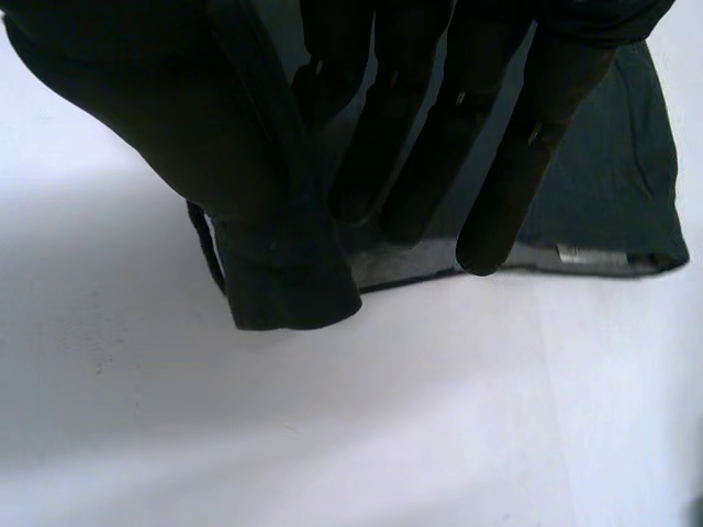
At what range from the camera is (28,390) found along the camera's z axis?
0.811ft

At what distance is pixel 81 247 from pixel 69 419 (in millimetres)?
102

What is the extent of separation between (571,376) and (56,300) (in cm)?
35.9

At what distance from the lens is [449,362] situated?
30.8 cm

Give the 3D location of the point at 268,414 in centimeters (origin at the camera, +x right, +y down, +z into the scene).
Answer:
(-5.1, 9.9, 27.6)

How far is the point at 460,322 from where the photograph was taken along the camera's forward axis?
31.3 cm

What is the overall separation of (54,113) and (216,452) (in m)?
0.232

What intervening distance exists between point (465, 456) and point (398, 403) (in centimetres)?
6.4

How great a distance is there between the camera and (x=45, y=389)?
249mm

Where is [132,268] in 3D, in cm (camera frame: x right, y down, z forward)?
(-13.3, 0.5, 26.6)

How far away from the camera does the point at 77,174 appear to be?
0.865ft

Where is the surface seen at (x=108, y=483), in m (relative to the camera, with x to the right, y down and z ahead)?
(-0.140, 0.131, 0.251)

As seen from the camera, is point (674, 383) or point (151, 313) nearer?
point (151, 313)

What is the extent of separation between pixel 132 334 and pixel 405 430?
0.189 metres

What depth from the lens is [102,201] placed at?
0.266 m

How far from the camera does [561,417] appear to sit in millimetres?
325

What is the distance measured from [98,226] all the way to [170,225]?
42 mm

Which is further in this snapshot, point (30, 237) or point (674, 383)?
point (674, 383)

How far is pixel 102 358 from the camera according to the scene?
0.258 m

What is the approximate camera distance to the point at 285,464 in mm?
275
